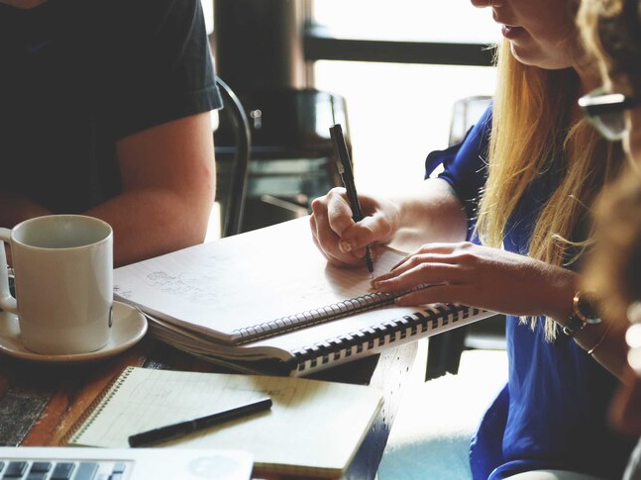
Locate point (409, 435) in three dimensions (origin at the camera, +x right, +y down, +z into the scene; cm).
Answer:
(13, 29, 124)

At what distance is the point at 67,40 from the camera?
4.45 ft

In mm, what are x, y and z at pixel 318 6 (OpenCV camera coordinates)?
(-7, -852, 3052)

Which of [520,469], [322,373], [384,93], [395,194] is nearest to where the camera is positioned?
[322,373]

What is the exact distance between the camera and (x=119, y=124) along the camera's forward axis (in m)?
1.37

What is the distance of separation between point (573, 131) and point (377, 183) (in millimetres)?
2158

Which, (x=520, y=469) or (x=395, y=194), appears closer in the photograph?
(x=520, y=469)

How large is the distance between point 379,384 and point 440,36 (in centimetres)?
227

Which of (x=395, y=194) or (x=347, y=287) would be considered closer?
(x=347, y=287)

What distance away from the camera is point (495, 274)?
1.00 meters

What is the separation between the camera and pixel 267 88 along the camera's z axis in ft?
9.20

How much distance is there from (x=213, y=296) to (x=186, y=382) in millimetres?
161

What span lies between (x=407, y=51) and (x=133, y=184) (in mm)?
1830

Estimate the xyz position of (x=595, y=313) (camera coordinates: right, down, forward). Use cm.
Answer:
(33, 9, 98)

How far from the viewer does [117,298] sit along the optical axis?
3.42 feet

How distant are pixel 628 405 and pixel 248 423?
0.43m

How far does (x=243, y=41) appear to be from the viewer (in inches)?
117

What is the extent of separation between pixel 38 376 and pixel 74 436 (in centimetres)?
15

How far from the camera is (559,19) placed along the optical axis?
1.10 meters

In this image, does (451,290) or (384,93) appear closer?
(451,290)

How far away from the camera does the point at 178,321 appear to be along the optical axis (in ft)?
3.16

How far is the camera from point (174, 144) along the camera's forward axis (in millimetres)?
1352

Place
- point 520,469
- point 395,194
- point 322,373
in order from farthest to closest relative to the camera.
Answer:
point 395,194 > point 520,469 > point 322,373
